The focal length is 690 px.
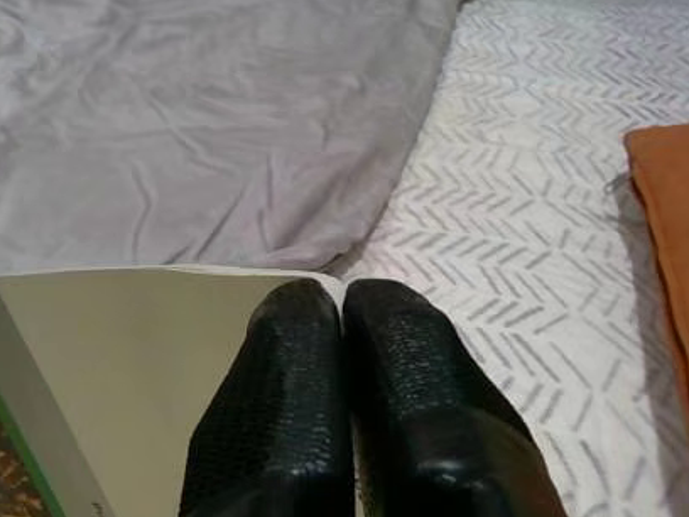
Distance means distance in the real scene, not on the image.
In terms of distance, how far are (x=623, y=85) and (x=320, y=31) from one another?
0.338 m

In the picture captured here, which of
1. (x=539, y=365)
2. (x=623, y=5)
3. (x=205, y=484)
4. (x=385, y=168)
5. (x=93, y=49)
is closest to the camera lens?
(x=205, y=484)

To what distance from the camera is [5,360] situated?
195mm

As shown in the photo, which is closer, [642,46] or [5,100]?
[5,100]

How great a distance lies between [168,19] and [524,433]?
31.94 inches

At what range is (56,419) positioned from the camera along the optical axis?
0.199 m

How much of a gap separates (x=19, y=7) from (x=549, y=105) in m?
0.626

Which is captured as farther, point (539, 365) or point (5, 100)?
point (5, 100)

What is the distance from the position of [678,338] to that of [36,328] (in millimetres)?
349

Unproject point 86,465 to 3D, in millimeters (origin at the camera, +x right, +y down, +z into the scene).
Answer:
(-79, 63, 204)

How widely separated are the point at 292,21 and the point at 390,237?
38.3 cm

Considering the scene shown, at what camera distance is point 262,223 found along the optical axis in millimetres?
501

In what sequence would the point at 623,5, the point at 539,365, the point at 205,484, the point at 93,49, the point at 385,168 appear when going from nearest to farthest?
the point at 205,484
the point at 539,365
the point at 385,168
the point at 93,49
the point at 623,5

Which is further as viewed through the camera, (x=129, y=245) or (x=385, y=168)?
(x=385, y=168)

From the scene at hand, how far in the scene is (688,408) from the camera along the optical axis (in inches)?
14.42

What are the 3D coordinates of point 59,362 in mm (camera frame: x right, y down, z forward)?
(-80, 29, 186)

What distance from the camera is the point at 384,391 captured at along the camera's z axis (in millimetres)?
72

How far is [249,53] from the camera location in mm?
739

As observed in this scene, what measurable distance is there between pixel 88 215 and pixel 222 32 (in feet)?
1.158

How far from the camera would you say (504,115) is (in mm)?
701

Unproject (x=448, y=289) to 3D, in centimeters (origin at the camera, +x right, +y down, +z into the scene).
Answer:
(7.3, 2.2, 49.3)

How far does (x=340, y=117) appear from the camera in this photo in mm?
637

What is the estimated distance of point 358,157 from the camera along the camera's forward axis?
585 mm
